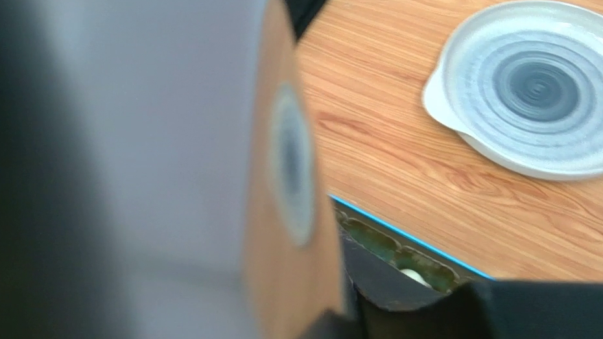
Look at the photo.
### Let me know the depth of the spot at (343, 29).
45.3 cm

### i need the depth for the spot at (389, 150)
39.5 cm

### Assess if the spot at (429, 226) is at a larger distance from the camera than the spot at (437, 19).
No

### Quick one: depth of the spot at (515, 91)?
40.4 cm

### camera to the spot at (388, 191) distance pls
37.8 cm

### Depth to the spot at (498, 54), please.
42.1 cm

